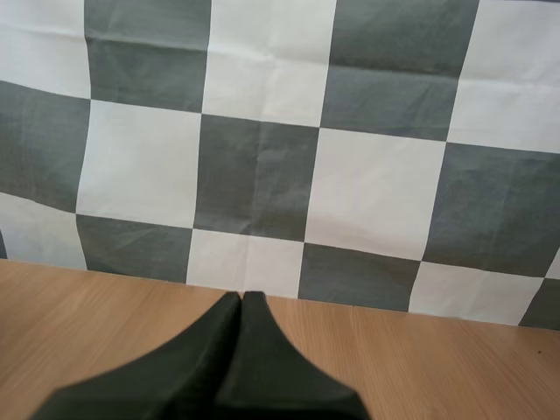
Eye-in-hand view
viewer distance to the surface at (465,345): 42.1 cm
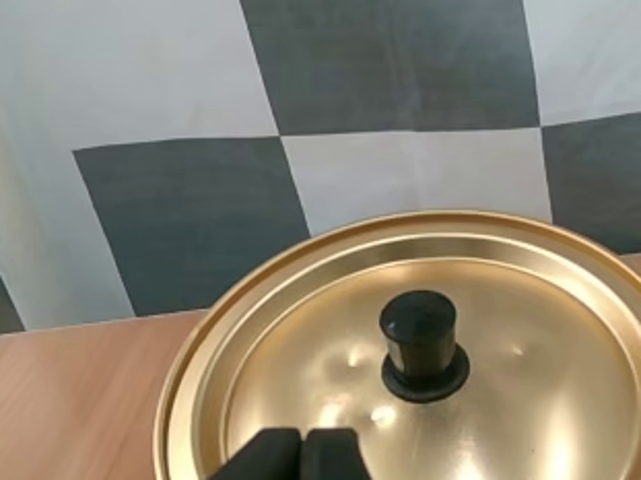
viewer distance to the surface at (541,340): 25.9 cm
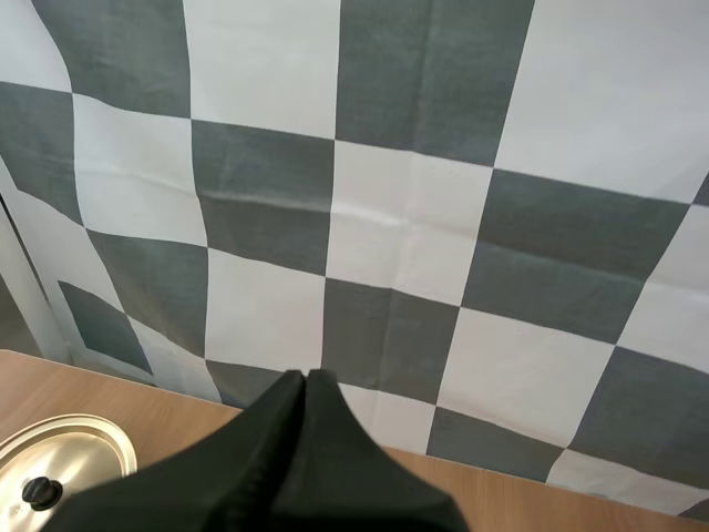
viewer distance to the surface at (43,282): 69.4 cm
